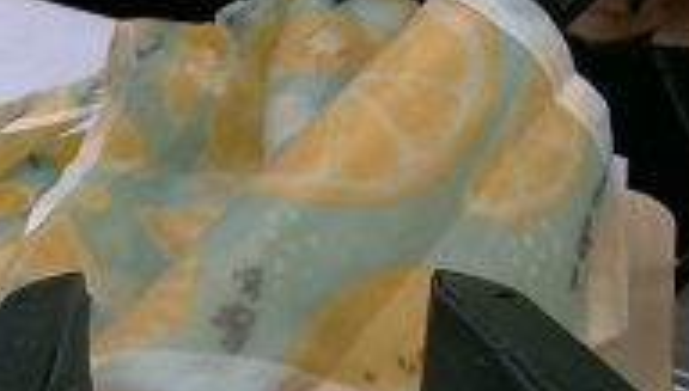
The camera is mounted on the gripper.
Question: checking depth order, the spot at 651,292 or the spot at 19,353 nearer the camera?
Answer: Should be the spot at 19,353.

Question: Looking at this photo, what's the depth of the spot at 145,5, in centimeters?
Answer: The spot at 145,5 sits about 144.1 cm away.

Question: So how far away from us is the spot at 177,374 in this picture, in centimeters?
Answer: It's 10.4 cm away.

Question: Is distance camera to the spot at 518,41 smaller than 30 cm?
Answer: Yes

Question: The spot at 145,5 from the spot at 19,353, distance, in centimeters?
Answer: It's about 145.2 cm.

